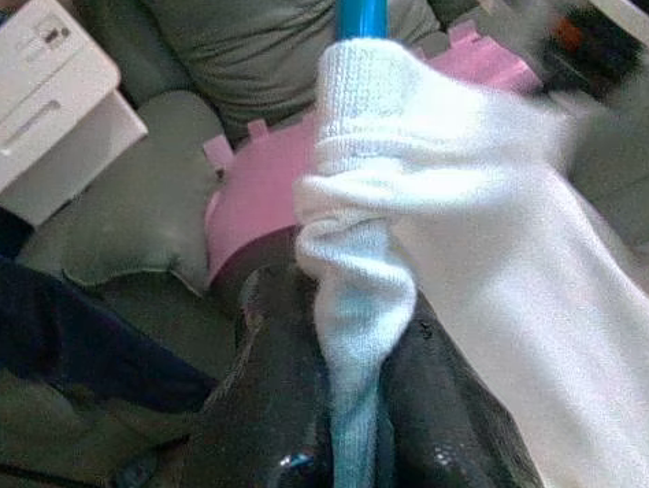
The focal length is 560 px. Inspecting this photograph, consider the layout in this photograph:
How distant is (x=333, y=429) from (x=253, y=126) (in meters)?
1.10

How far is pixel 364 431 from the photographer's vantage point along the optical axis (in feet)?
0.21

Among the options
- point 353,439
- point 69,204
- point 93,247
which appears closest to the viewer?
point 353,439

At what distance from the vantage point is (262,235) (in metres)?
0.83

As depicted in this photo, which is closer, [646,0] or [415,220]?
[415,220]

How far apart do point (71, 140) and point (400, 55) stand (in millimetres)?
1076

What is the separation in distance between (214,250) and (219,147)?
31.9 centimetres

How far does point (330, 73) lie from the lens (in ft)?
0.24

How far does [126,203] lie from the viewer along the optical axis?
919 millimetres

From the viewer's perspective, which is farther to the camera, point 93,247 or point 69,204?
point 69,204

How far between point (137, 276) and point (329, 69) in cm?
84.6

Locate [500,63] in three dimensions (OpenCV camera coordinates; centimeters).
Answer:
(28.2, -29.0, 91.8)

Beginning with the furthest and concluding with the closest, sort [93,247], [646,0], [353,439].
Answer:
[93,247], [646,0], [353,439]

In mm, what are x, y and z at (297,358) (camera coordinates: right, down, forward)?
(-3, 13, 63)

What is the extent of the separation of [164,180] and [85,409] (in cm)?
45.8

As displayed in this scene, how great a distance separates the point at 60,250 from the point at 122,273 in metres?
0.15

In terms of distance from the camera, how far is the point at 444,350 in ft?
0.22

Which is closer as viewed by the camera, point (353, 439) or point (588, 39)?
point (353, 439)

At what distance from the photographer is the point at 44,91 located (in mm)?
963

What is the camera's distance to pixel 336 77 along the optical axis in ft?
0.24

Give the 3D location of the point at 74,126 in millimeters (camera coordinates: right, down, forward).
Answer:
(-455, -212, 982)

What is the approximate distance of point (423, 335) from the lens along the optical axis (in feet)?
0.22

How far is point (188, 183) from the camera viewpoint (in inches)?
40.15
